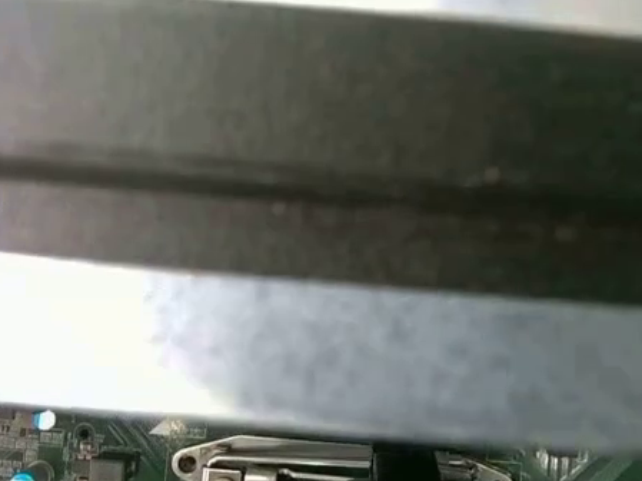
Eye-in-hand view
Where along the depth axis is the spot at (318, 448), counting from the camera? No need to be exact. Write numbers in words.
seven inches
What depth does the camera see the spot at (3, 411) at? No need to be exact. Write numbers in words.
seven inches
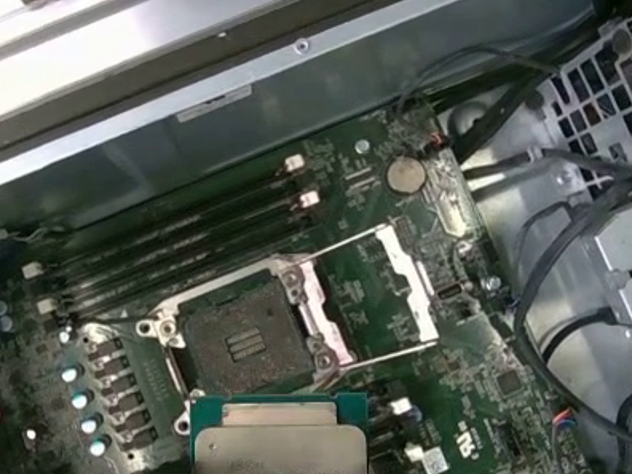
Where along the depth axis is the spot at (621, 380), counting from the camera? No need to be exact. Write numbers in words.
fourteen inches
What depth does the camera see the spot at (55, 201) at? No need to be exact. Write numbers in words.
eleven inches
